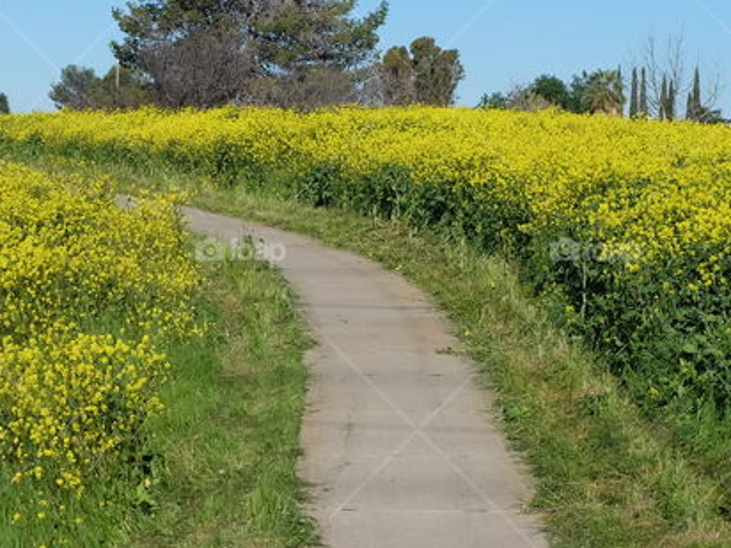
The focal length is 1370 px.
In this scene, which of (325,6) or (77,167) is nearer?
(77,167)

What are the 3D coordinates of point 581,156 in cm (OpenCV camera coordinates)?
(275, -152, 1807)

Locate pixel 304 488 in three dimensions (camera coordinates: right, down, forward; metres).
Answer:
(-0.41, 1.43, 9.24)

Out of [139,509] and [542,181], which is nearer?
[139,509]

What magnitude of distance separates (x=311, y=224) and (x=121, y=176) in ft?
33.3

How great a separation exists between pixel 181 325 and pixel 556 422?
149 inches

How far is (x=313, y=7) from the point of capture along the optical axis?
201ft

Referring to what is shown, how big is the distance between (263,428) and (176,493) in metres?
1.43

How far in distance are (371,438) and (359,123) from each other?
18.2m

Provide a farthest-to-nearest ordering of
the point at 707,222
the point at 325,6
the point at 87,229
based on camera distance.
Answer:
1. the point at 325,6
2. the point at 87,229
3. the point at 707,222

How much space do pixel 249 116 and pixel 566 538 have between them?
24982 mm

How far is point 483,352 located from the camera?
12644 millimetres

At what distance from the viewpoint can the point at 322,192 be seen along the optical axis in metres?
22.4

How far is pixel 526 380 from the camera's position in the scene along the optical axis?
11.7 meters

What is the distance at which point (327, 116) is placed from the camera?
29.9 meters

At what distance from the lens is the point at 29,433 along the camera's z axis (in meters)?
9.24

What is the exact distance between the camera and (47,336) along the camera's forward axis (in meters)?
11.6

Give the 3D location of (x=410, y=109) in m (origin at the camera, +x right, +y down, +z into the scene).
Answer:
(1.05, -3.88, 32.43)

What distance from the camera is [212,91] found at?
180ft

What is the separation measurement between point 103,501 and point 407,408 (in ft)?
9.94

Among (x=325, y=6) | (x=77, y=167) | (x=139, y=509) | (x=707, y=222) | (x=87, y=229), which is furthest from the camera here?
(x=325, y=6)

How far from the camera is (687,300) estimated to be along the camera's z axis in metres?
11.3

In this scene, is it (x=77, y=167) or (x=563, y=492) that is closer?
(x=563, y=492)
